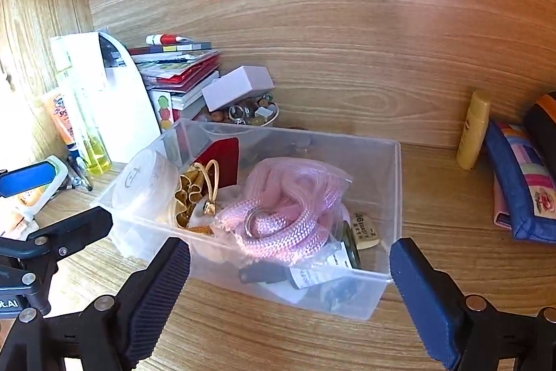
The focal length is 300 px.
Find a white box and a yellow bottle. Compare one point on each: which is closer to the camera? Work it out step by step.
White box: at (246, 81), depth ≈ 34.9 cm
Yellow bottle: at (478, 115), depth ≈ 30.1 cm
Comparison: 30.1 < 34.9
Answer: yellow bottle
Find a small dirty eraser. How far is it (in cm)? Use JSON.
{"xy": [365, 237], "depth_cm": 27.7}
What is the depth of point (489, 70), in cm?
31.0
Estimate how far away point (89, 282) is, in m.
0.24
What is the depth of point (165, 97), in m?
0.35
